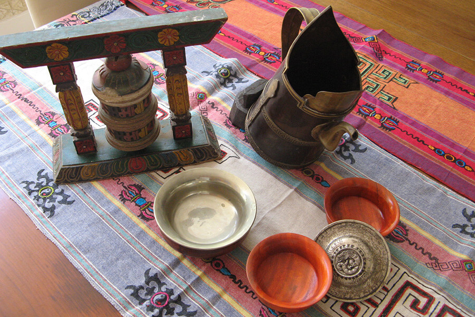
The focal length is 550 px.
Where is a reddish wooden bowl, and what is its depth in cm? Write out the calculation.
Pixel: (289, 272)
Opposite edges: (247, 261), (330, 281)
Span in the image = √((330 - 247)² + (281 - 261)²) = 85 px
Actual span ≈ 10.1 cm
Depth = focal length · actual span / span in the image = 550 · 10.1 / 85 = 65.4 cm
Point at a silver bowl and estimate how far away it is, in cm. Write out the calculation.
Pixel: (204, 212)
Opposite edges: (153, 212), (255, 211)
Span in the image = √((255 - 153)² + (212 - 211)²) = 102 px
Actual span ≈ 12.8 cm
Depth = focal length · actual span / span in the image = 550 · 12.8 / 102 = 69.0 cm
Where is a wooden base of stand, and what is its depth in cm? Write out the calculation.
Pixel: (136, 159)
Opposite edges: (53, 167), (217, 143)
Span in the image = √((217 - 53)² + (167 - 143)²) = 166 px
Actual span ≈ 23.4 cm
Depth = focal length · actual span / span in the image = 550 · 23.4 / 166 = 77.5 cm
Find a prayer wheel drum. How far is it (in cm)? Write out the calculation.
Pixel: (126, 102)
Opposite edges: (116, 56), (136, 150)
Span in the image = √((136 - 116)² + (150 - 56)²) = 96 px
Actual span ≈ 12.3 cm
Depth = focal length · actual span / span in the image = 550 · 12.3 / 96 = 70.5 cm
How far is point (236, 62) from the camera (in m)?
0.94
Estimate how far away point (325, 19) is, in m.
0.70
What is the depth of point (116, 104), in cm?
68.2
